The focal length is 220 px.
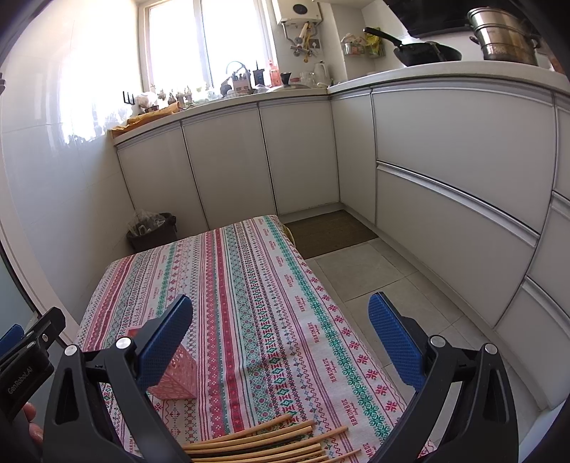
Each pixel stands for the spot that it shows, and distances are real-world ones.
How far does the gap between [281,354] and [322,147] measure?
3.639 ft

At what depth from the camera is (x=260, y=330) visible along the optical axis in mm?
338

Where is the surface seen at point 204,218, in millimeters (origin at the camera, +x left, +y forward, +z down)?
(428, 1177, -94)

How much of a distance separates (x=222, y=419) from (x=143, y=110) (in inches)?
72.64

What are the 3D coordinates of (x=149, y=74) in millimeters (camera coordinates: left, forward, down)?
(1065, 1173, -1303)

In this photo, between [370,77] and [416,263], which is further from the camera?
[416,263]

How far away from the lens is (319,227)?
123.3cm

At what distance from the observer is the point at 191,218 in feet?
3.783

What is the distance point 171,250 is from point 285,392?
1.729 feet

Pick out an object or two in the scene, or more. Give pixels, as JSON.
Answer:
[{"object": "chopsticks", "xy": [264, 440]}]

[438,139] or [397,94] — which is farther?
[397,94]

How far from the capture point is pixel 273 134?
105.8cm

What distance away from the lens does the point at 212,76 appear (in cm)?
133.3

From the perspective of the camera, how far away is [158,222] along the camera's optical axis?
100.3 cm

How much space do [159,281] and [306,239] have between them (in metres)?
0.810

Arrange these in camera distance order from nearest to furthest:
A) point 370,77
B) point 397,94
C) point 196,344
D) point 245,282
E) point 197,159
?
1. point 196,344
2. point 245,282
3. point 397,94
4. point 370,77
5. point 197,159

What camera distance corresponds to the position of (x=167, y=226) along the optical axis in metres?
0.931

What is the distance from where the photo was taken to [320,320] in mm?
332
